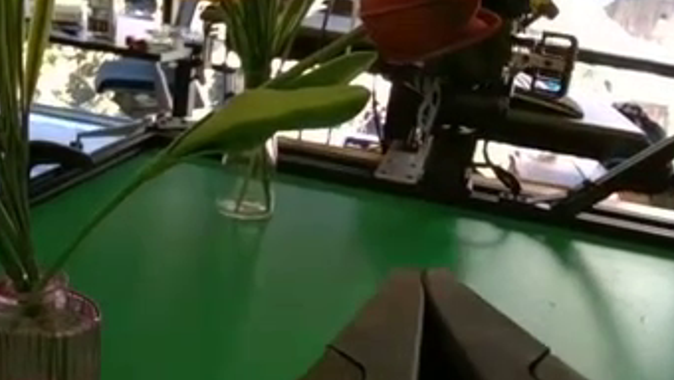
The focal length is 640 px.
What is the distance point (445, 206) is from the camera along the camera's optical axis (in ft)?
2.440

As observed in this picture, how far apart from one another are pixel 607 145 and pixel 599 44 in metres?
2.913

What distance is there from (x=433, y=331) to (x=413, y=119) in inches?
30.15

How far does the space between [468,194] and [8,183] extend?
1.790ft

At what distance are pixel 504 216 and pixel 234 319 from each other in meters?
0.392

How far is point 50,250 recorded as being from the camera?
51.0cm

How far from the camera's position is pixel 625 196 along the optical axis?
2.718ft

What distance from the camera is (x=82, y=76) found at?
3325mm

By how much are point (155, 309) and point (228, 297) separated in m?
0.054

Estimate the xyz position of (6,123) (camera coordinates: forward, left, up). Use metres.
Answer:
(0.289, 0.146, 0.030)

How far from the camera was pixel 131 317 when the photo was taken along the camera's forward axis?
17.16 inches

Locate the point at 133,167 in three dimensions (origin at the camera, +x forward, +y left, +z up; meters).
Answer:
(0.716, 0.223, 0.025)

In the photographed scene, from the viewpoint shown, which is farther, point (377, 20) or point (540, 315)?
point (540, 315)

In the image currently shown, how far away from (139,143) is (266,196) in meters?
0.214

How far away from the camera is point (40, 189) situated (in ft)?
1.968

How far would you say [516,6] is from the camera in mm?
573

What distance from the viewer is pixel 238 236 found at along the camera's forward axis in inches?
23.07

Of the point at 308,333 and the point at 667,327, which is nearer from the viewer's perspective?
the point at 308,333

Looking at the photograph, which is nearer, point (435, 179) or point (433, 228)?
point (433, 228)

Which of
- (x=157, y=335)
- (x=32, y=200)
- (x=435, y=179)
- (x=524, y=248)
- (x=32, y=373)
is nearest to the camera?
(x=32, y=373)

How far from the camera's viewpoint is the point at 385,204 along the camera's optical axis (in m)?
0.723

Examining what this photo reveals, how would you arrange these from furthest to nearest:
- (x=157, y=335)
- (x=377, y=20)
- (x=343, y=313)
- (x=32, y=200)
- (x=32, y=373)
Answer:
(x=32, y=200) > (x=343, y=313) > (x=157, y=335) > (x=32, y=373) > (x=377, y=20)

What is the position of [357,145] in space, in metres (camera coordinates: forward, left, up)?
(0.878, -0.029, 0.061)
